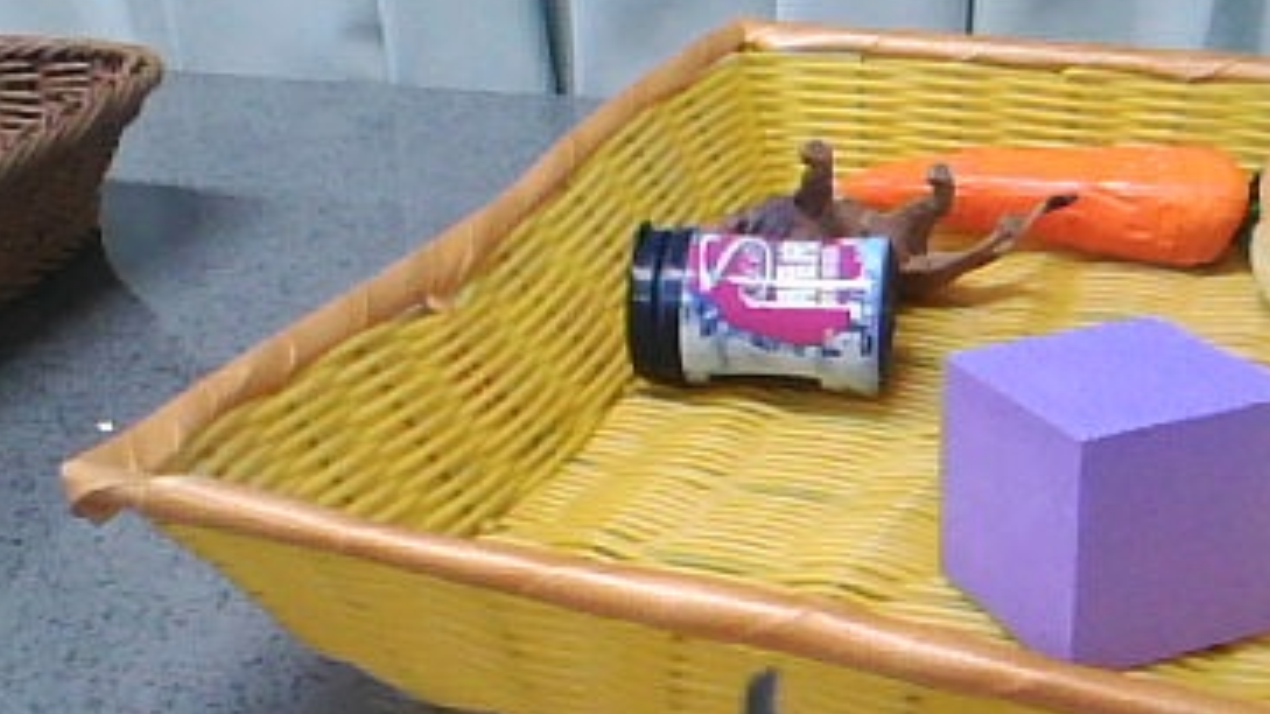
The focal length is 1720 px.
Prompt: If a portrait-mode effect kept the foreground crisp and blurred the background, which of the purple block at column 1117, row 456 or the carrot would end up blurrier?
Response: The carrot.

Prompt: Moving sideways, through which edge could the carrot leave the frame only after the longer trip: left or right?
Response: Left.

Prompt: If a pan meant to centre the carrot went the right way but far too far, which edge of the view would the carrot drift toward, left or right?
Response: Left.

